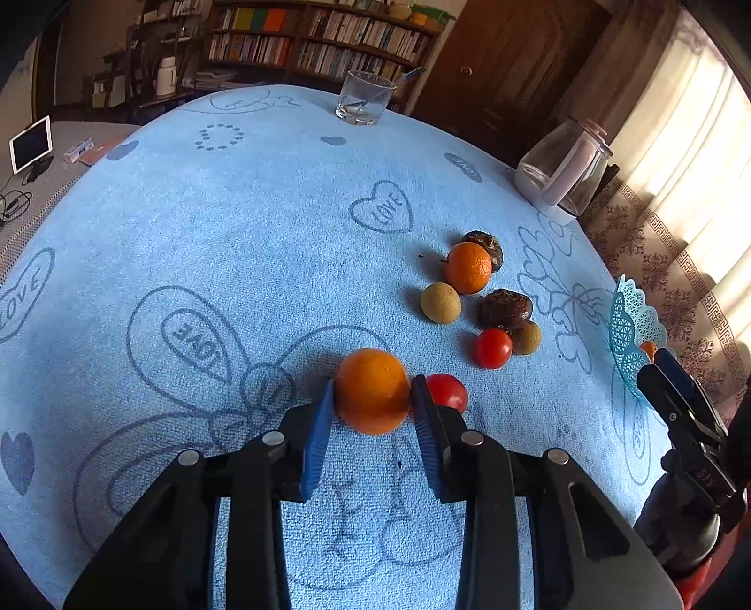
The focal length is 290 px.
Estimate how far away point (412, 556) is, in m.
0.099
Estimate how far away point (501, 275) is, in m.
0.258
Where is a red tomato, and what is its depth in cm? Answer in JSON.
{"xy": [448, 392], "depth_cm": 13.4}
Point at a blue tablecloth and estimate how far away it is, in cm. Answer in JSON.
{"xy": [235, 225], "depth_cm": 17.7}
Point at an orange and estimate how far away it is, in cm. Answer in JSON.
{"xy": [372, 391], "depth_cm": 11.4}
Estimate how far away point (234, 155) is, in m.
0.217
